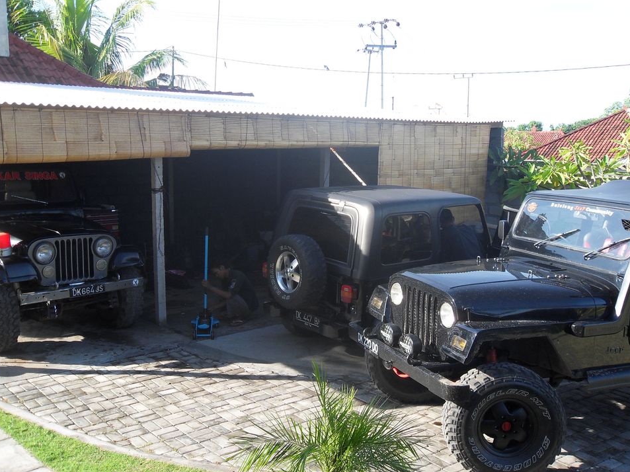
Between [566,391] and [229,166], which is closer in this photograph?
[566,391]

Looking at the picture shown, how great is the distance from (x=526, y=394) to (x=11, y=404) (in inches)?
173

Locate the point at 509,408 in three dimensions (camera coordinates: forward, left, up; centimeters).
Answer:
(444, -140, -124)

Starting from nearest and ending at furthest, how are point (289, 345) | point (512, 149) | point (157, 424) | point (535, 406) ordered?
point (535, 406)
point (157, 424)
point (289, 345)
point (512, 149)

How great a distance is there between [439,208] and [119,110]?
12.6 ft

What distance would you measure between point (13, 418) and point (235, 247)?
7768mm

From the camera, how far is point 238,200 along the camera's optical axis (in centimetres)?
1303

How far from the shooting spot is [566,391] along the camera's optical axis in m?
6.10

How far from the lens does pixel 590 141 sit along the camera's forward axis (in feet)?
87.3

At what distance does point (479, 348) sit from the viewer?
14.3 ft

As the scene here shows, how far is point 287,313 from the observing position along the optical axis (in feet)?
23.7

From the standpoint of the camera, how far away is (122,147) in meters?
7.24

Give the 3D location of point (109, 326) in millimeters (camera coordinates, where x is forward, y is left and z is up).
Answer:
(7949, 2670, -1180)

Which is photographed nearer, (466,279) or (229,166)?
(466,279)

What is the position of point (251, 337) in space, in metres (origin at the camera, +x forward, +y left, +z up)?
(7.73, 0.80, -1.28)

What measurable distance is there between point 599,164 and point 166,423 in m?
9.01

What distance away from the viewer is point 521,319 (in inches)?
176

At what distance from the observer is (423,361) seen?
4843mm

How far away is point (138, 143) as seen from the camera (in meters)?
7.36

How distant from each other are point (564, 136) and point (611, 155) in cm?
1525

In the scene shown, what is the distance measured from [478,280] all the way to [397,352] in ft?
2.82

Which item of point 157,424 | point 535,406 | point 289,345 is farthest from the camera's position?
point 289,345

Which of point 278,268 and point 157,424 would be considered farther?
point 278,268
